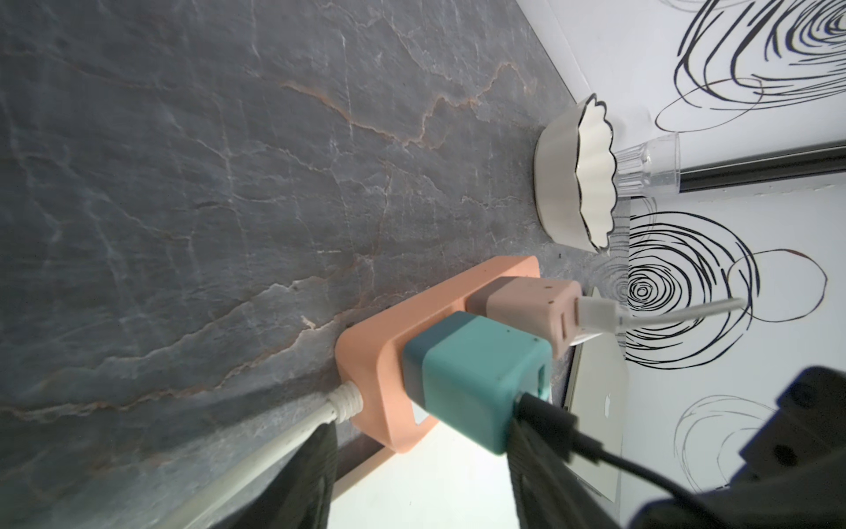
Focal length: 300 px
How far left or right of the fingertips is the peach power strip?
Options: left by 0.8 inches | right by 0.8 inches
left by 0.8 inches

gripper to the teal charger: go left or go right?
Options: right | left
right

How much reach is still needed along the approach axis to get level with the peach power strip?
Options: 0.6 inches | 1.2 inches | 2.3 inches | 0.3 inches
1.2 inches

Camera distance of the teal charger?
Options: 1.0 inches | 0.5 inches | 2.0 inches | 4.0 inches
4.0 inches

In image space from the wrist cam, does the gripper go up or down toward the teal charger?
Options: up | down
up

